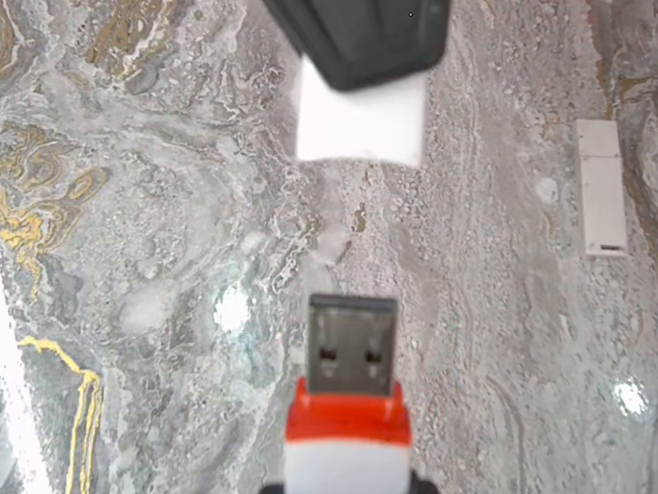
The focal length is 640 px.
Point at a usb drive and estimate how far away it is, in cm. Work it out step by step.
Position in the image: (348, 464)
Edges: (284, 474), (409, 480)
Span in pixels = √((409 - 284)² + (480 - 474)²) = 125 px
Physical span ≈ 1.7 cm
Depth = focal length · physical span / span in pixels = 640 · 1.7 / 125 = 8.7 cm
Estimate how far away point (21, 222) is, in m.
0.259
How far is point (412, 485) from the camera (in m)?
0.089
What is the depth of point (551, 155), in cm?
27.8
